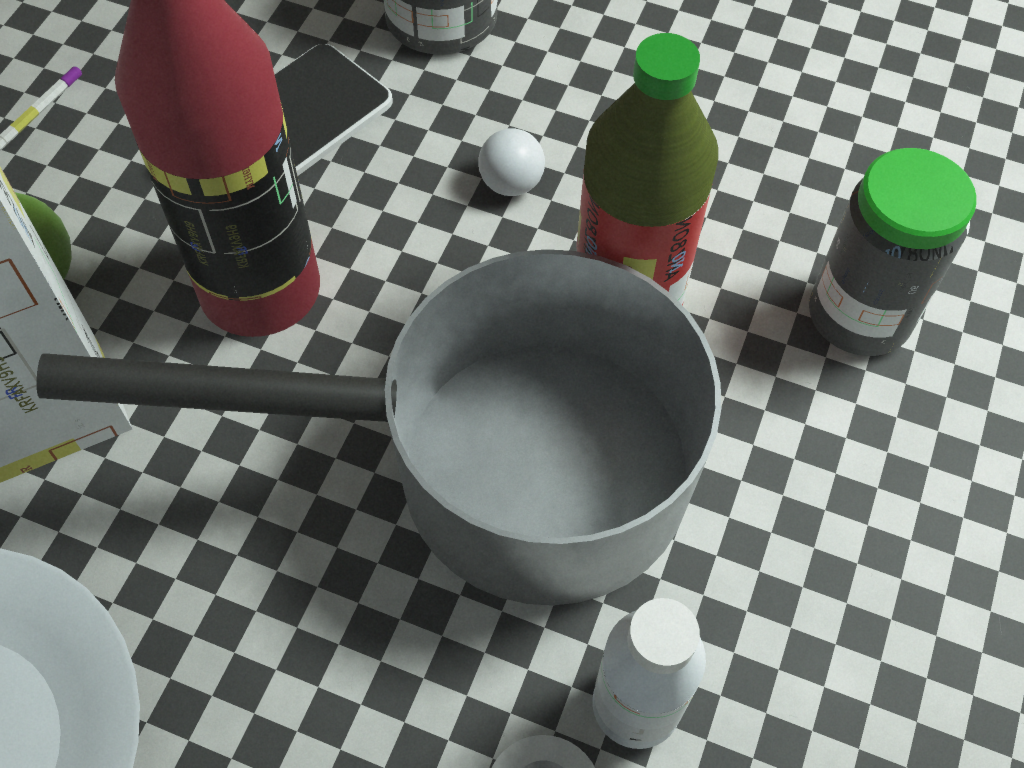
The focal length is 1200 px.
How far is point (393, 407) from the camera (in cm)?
60.6
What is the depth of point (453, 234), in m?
0.771
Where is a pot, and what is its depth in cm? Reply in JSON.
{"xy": [502, 418], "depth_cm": 70.1}
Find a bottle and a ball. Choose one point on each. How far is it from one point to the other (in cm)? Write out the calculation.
Bottle: at (648, 673), depth ≈ 52.8 cm
Ball: at (511, 162), depth ≈ 75.2 cm
Difference across the image ≈ 27.2 cm
Depth difference = 75.2 − 52.8 = 22.4 cm
Straight-line distance = √(difference across the image² + depth difference²) = √(27.2² + 22.4²) = 35.2 cm
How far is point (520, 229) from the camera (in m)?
0.774
